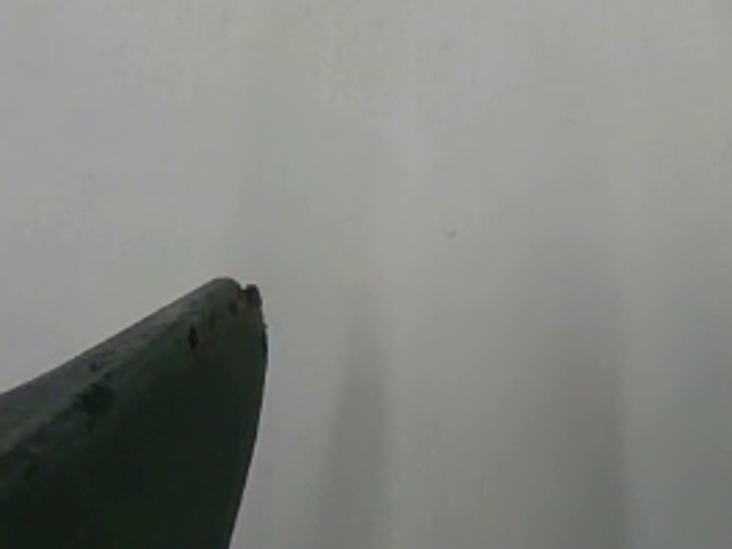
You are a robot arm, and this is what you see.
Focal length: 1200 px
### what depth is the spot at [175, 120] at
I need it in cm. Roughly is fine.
24 cm

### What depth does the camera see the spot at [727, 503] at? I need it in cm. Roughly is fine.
19 cm

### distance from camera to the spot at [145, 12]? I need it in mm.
248 mm

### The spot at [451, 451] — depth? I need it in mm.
202 mm

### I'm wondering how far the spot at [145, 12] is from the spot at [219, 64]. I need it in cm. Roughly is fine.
2 cm

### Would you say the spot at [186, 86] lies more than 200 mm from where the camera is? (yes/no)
yes

